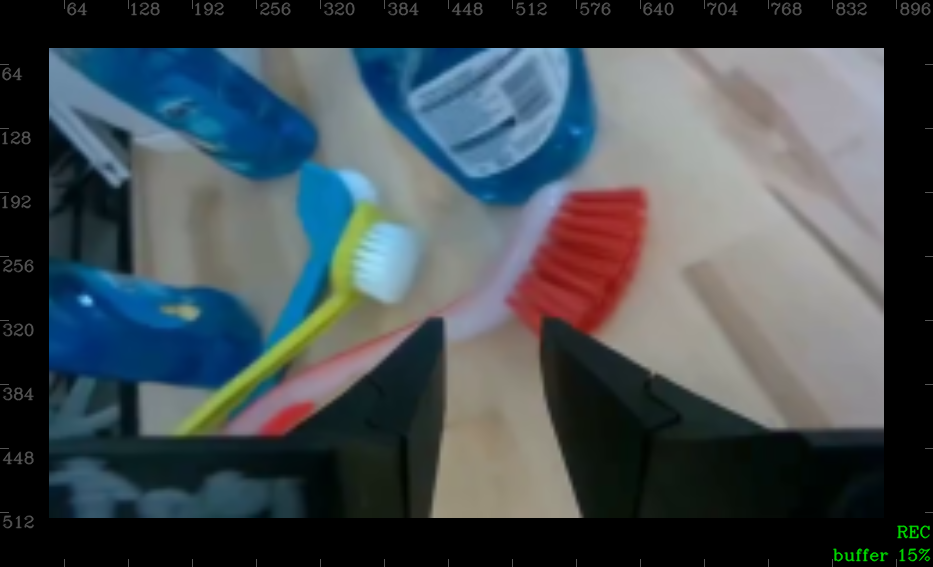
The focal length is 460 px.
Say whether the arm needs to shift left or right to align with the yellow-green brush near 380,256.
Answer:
Left
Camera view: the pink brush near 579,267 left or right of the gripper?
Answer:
Right
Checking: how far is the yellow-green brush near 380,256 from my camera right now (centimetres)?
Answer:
About 20.1 centimetres
